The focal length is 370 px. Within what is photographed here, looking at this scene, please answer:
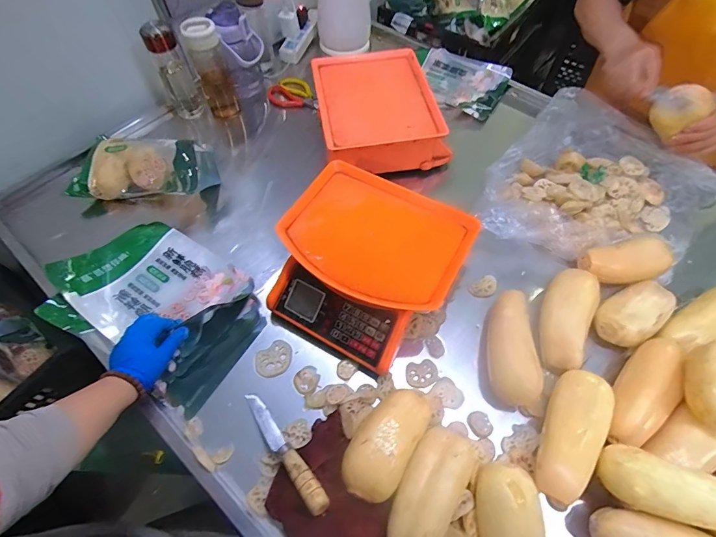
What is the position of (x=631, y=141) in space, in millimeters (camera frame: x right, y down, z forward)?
(664, -309, 893)

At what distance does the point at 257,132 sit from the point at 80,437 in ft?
3.110

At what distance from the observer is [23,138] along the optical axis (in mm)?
823

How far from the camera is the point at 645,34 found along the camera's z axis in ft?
2.447

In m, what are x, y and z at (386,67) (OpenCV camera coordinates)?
(0.067, -0.470, 0.858)

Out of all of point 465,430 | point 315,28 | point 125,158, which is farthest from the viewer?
point 315,28

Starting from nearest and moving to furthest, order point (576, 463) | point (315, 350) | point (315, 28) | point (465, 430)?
1. point (576, 463)
2. point (465, 430)
3. point (315, 350)
4. point (315, 28)

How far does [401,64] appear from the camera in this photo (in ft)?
2.796

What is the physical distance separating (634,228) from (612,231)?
0.188 ft

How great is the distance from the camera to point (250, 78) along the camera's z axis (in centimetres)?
103.2

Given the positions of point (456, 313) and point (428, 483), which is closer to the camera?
point (428, 483)

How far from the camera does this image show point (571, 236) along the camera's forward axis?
69.7 centimetres

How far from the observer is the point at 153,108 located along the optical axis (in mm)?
1063

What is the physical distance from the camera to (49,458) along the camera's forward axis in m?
0.419

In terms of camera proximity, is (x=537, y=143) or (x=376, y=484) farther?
(x=537, y=143)

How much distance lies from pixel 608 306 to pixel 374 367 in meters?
0.410

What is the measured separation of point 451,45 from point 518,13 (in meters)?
0.295

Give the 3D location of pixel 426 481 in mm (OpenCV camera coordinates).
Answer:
(86, 269, 464)

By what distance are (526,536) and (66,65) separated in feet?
3.954

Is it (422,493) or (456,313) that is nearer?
(422,493)

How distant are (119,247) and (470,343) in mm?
733

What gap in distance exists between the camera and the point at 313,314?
0.621 metres

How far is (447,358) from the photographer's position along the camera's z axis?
626mm
